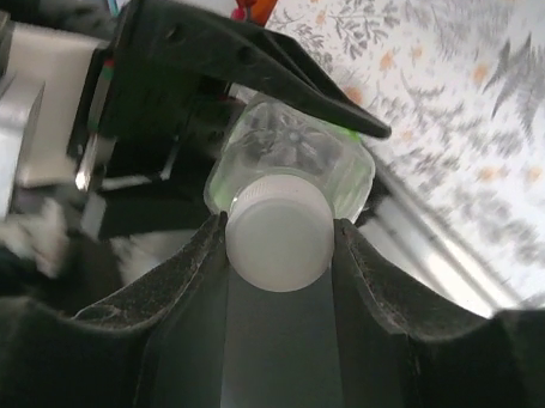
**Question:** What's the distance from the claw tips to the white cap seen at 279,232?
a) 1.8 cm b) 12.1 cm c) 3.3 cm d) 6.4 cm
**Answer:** a

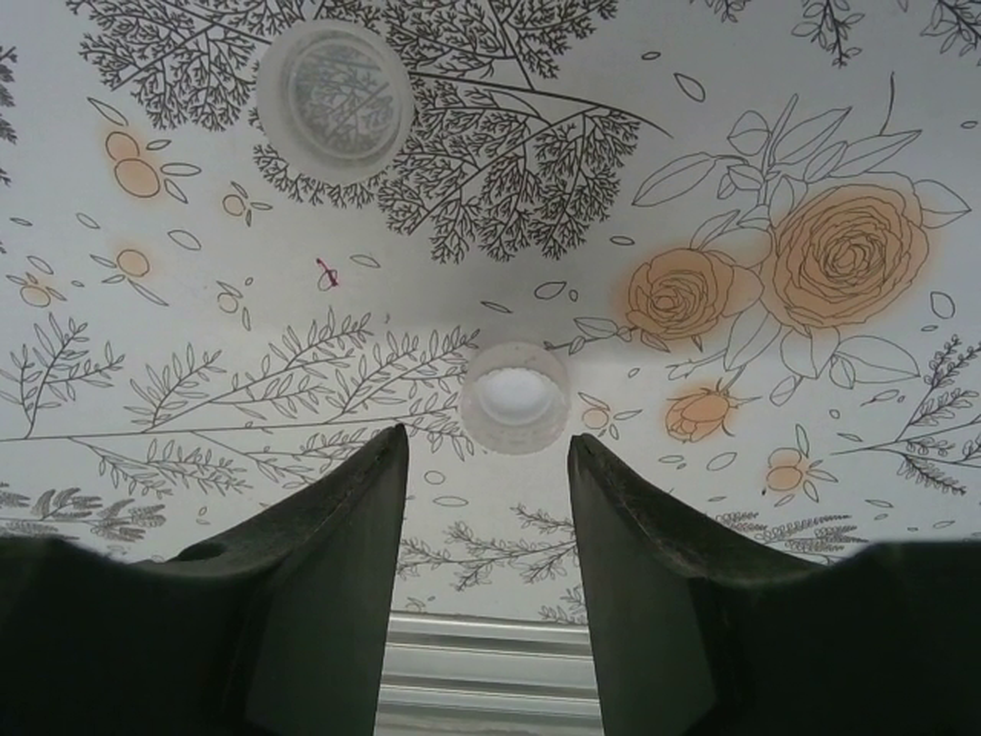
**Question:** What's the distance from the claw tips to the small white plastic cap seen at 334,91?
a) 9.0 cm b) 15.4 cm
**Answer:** a

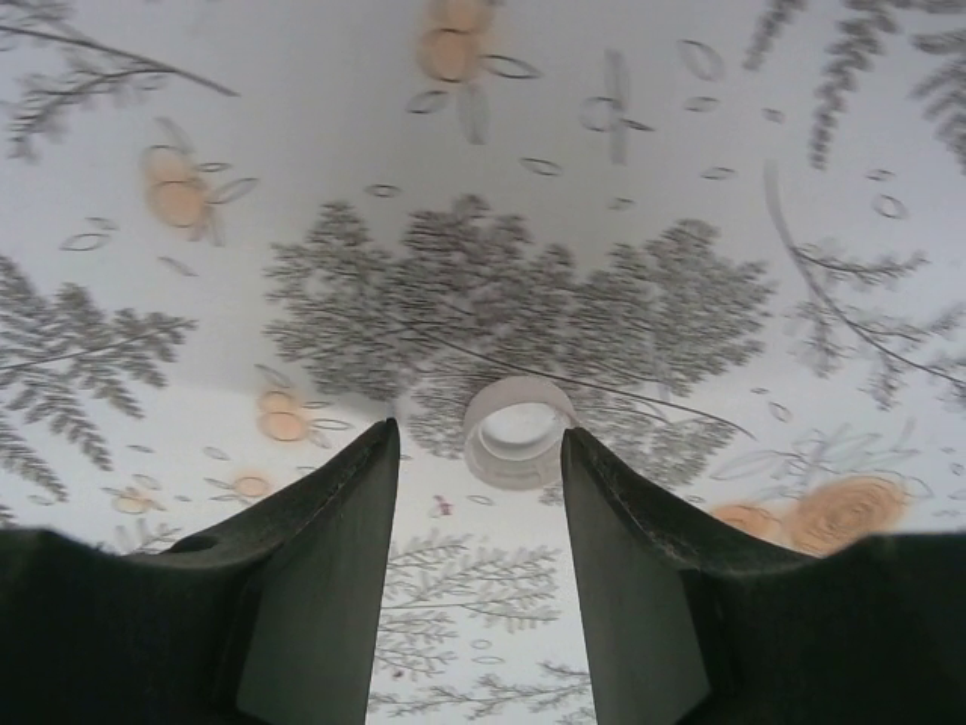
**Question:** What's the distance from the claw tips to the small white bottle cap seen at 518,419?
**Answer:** 1.4 cm

